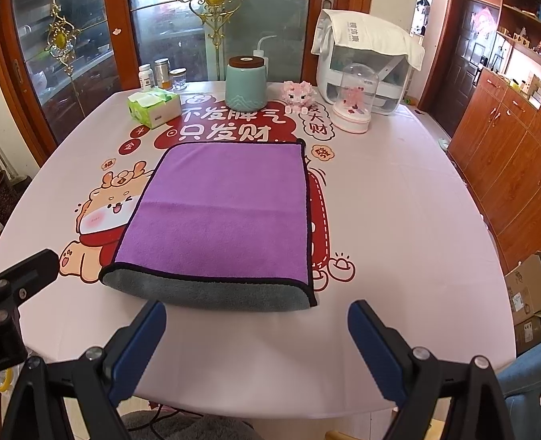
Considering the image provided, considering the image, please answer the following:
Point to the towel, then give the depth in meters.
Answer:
[224,219], 0.371 meters

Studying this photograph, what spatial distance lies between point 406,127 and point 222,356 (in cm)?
76.3

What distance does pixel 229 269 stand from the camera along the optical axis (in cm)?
31.9

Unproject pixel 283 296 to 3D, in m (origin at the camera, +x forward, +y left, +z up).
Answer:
(0.285, -0.016, -0.093)

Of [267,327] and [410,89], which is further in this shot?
[410,89]

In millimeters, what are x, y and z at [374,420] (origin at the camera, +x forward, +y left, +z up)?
(710, -466, -842)

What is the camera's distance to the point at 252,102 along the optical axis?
1.857 ft

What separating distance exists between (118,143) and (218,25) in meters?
0.520

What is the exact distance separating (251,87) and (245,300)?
0.491 meters

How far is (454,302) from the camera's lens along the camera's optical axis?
1.005 ft

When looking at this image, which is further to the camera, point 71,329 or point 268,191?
point 268,191

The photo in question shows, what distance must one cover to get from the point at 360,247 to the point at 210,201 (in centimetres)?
25.1

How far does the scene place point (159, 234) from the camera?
346 millimetres

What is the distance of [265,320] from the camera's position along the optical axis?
0.935ft

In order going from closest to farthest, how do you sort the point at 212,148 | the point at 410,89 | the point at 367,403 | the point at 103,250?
1. the point at 367,403
2. the point at 103,250
3. the point at 212,148
4. the point at 410,89

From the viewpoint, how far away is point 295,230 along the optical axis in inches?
14.46

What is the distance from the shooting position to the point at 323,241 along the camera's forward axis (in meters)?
0.363

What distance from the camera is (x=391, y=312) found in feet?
0.975
